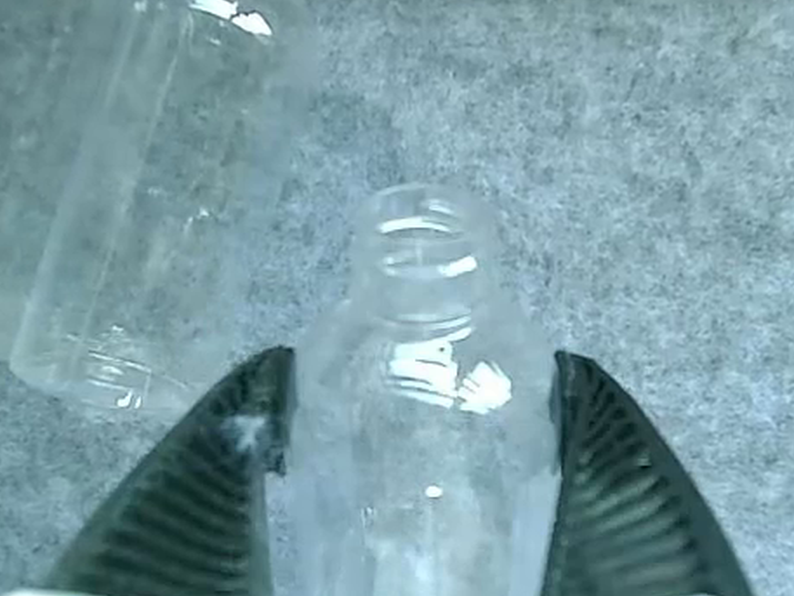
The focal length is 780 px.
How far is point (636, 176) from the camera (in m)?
0.20
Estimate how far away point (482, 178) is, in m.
0.20
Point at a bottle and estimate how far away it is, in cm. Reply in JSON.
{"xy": [134, 308], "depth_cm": 19.0}
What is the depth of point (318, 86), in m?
0.19
